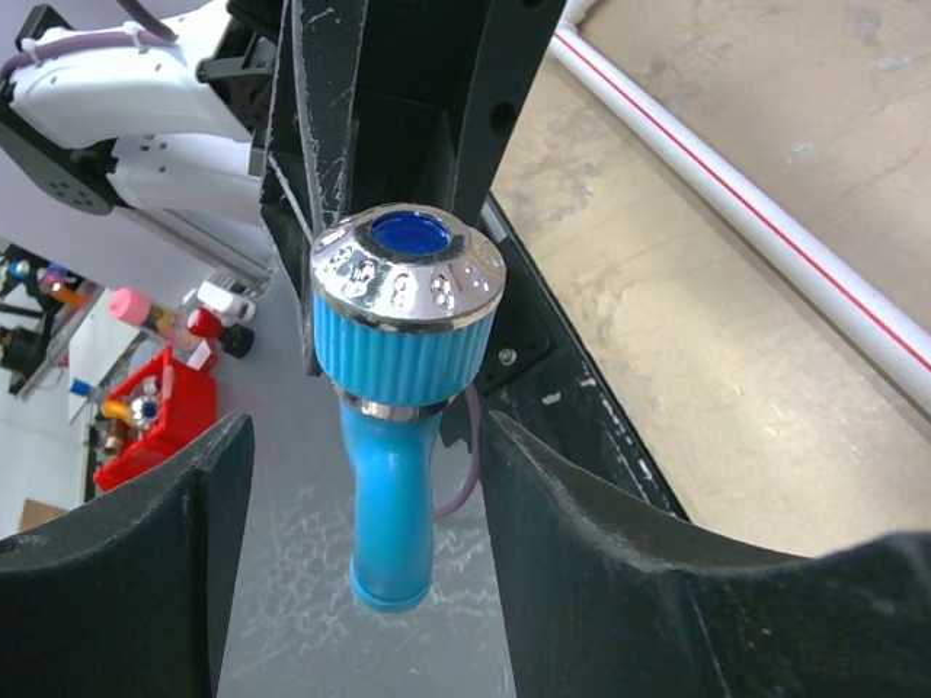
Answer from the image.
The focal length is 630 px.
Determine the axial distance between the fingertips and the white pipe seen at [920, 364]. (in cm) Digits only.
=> 10.0
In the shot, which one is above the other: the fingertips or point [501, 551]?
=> the fingertips
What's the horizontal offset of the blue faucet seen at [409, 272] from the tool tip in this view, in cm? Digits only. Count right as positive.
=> +0.8
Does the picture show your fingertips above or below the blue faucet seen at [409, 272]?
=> below
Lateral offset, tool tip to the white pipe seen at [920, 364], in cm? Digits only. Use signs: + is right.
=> +26.0
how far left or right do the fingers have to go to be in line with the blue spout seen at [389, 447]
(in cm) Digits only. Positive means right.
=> +0.5
